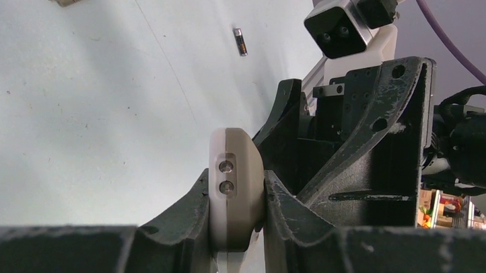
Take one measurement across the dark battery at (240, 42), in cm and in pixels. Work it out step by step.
Real size ≈ 4.3 cm
Edges: (236, 28), (244, 56)
Size in the image = √((244 − 236)² + (56 − 28)²) = 29 px
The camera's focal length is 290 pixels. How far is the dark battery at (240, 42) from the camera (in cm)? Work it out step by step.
Distance = focal length × real size ÷ size in the image = 290 × 4.3 ÷ 29 = 43.0 cm
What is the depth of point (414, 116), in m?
0.156
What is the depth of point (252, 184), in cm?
10.8
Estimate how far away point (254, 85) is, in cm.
49.6
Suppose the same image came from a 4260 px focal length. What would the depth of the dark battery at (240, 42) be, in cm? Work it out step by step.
Distance = focal length × real size ÷ size in the image = 4260 × 4.3 ÷ 29 = 631.7 cm
